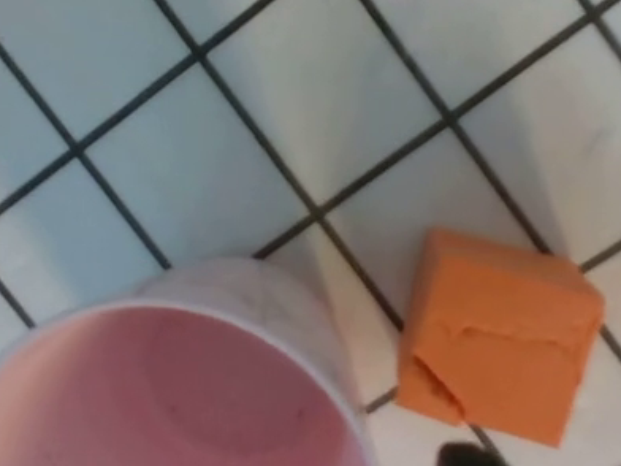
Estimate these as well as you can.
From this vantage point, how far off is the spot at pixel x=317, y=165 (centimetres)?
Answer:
25.4 centimetres
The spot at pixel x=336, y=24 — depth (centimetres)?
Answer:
23.9 centimetres
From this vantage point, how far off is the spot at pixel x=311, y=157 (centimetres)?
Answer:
25.4 centimetres
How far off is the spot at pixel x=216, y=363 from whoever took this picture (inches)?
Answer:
10.6 inches
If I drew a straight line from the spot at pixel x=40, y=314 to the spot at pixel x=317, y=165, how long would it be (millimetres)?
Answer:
91 millimetres
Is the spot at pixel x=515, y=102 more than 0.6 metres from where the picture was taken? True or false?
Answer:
False
